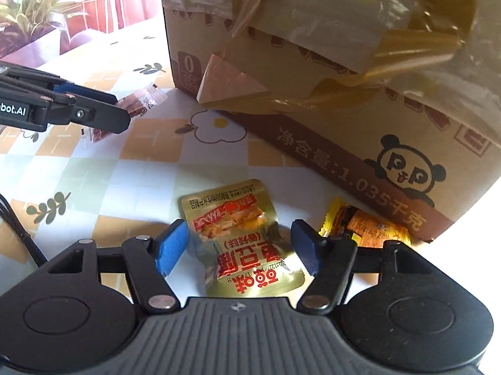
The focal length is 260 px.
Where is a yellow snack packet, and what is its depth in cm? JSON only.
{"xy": [243, 251], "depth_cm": 14.6}
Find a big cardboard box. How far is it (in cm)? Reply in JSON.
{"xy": [410, 161], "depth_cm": 13.0}
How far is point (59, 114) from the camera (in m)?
0.123
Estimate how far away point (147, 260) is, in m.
0.076
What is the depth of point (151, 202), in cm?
18.1
